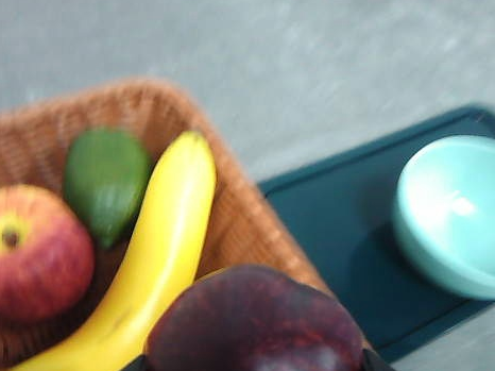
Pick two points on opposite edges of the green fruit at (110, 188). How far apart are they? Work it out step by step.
Physical size ≈ 4.7 cm
Opposite edges: (63, 174), (142, 198)
Size in pixels = sqrt((142 - 63)^2 + (198 - 174)^2) = 83 px
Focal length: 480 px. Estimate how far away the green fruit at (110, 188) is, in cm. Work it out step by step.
Depth = focal length * physical size / size in pixels = 480 * 4.7 / 83 = 27.2 cm
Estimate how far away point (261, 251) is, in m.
0.285
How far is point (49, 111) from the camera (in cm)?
30.5
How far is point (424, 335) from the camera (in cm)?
32.3
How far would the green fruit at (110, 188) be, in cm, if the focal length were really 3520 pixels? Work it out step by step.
Depth = focal length * physical size / size in pixels = 3520 * 4.7 / 83 = 199.3 cm
